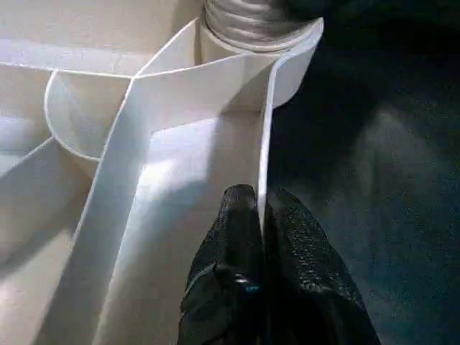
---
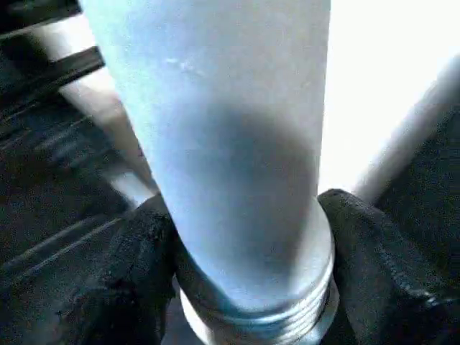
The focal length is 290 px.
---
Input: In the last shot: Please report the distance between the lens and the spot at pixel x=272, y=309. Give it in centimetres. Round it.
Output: 8
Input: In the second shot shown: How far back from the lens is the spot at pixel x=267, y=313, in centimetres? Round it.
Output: 8
